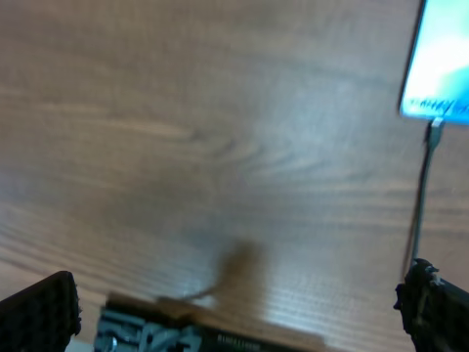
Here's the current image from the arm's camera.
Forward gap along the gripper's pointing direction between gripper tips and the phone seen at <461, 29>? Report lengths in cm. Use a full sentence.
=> Measured along the approach axis, the fingertips are short of the phone seen at <461, 29> by 25.3 cm.
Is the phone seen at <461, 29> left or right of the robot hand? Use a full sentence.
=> To line up with the phone seen at <461, 29>, the gripper must shift right.
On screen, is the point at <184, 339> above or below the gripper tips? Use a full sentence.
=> In the picture, the point at <184, 339> is below the gripper tips.
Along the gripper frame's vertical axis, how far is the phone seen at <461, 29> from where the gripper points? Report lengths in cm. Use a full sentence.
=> For the arm to point straight at the phone seen at <461, 29>, its up/down shift in the gripper's own frame is 6.7 cm up.
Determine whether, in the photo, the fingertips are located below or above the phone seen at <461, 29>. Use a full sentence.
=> The fingertips appear below the phone seen at <461, 29> in the photo.
